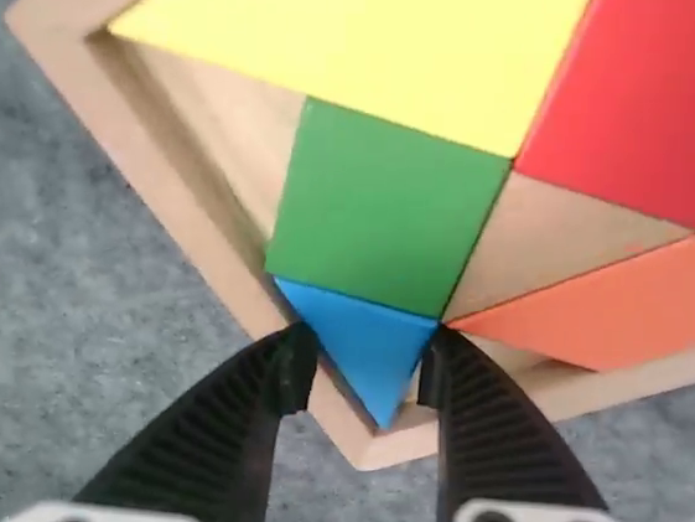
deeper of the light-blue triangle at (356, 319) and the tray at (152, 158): light-blue triangle
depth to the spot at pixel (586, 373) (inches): 4.8
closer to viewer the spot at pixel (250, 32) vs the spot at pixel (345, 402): spot at pixel (250, 32)
